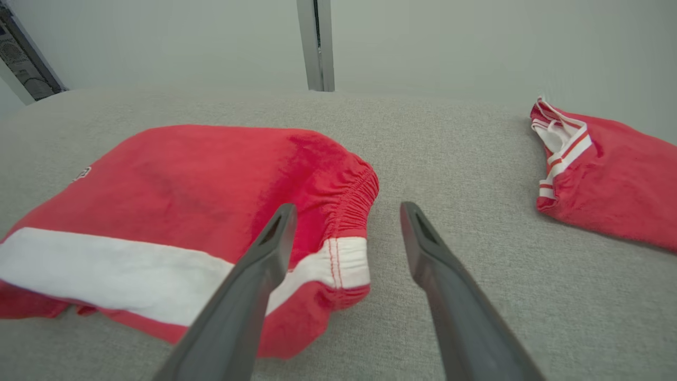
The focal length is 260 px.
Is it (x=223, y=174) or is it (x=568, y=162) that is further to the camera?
(x=568, y=162)

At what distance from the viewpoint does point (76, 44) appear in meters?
0.795

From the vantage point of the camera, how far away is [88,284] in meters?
0.136

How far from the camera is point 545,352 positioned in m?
0.145

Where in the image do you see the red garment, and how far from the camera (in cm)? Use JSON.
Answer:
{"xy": [608, 179], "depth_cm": 20.1}

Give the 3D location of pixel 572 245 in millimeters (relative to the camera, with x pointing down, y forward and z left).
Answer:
(43, 193, -177)

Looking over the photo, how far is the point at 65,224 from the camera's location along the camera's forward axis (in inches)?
6.01

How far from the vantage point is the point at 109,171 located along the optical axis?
16.3 centimetres

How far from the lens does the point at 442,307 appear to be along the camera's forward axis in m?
0.068

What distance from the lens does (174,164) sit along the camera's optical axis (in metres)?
0.152

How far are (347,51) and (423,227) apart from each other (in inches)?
25.60

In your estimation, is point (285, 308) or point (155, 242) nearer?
point (285, 308)

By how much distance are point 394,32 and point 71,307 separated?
0.683m

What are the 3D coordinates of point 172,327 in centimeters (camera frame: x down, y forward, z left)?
(7.0, 13.0, 8.4)

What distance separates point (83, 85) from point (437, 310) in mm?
1336

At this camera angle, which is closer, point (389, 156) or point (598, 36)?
point (389, 156)

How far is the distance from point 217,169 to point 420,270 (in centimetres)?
11.8

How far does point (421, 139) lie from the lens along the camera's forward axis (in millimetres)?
296
